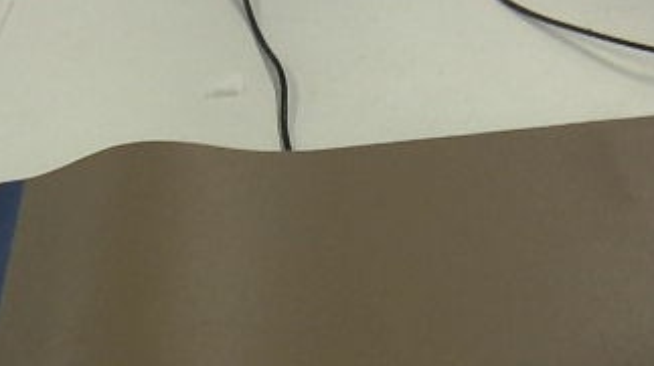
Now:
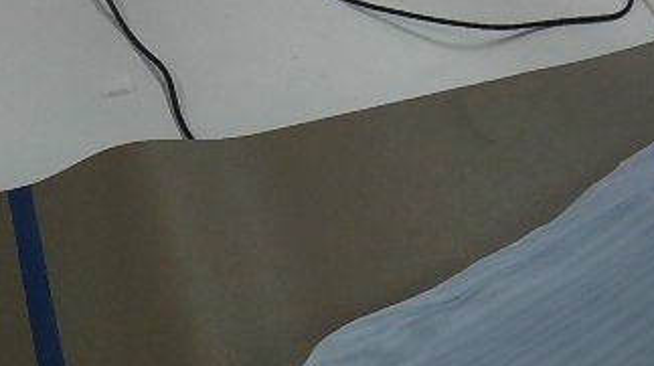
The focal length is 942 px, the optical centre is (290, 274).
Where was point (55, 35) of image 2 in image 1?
[176, 22]
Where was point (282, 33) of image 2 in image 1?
[433, 43]
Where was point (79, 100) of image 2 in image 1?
[181, 96]
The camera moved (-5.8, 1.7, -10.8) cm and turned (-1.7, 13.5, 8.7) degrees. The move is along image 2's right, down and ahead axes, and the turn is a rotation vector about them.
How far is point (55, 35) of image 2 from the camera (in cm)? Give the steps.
Match in image 1: (176, 22)
Lens distortion: small
Corrected for the turn = (176, 22) rotated by (1.7, -13.5, -8.7) degrees = (-105, 14)
Parallax in x = -105 − 55 = -160 px
Pixels from centre = -105 − 290 = -395 px
Depth = (focal length × move right − pixels from centre × move ahead) / parallax = (942 × (-5.8) − (-395) × (-10.8)) / (-160) = (-5463.6 − 4266) / (-160) = -9729.6 / (-160) = 60.8 cm
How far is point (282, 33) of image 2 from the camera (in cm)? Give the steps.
Match in image 1: (433, 43)
Lens distortion: small
Corrected for the turn = (433, 43) rotated by (1.7, -13.5, -8.7) degrees = (172, 12)
Parallax in x = 172 − 282 = -110 px
Pixels from centre = 172 − 290 = -118 px
Depth = (focal length × move right − pixels from centre × move ahead) / parallax = (942 × (-5.8) − (-118) × (-10.8)) / (-110) = (-5463.6 − 1274.4) / (-110) = -6738 / (-110) = 61.3 cm
